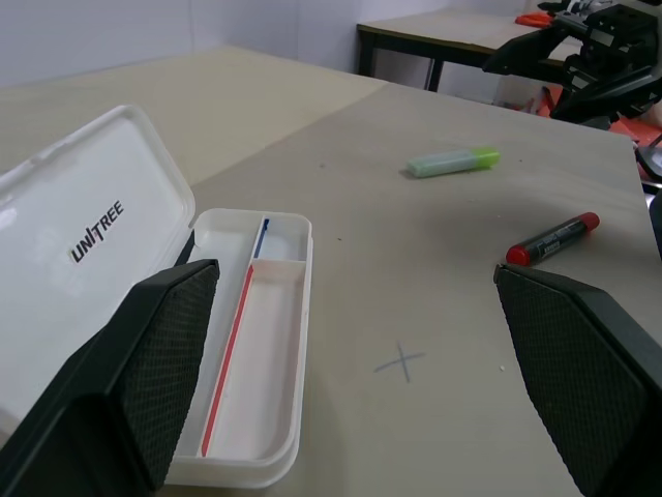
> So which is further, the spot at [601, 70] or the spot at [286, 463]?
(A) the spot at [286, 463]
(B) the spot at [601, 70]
B
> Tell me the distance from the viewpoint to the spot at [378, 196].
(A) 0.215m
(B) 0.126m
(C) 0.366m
C
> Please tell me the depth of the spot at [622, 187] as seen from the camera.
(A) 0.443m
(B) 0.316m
A
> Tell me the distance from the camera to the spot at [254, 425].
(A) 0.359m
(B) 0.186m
B
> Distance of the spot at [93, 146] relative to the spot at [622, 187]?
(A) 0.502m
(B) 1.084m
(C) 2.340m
A
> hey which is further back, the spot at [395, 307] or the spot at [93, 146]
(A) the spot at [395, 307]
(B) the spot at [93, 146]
A
